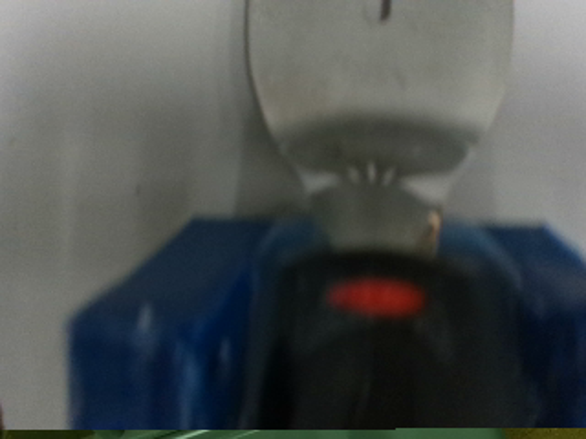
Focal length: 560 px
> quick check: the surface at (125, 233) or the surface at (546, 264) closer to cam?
the surface at (546, 264)
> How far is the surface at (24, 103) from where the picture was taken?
9.7cm
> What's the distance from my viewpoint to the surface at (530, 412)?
4.6cm
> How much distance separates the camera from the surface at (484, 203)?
8.9cm
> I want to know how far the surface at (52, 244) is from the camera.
9.4cm
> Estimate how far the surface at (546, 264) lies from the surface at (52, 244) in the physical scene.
7.6cm
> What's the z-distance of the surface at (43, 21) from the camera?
9.8cm
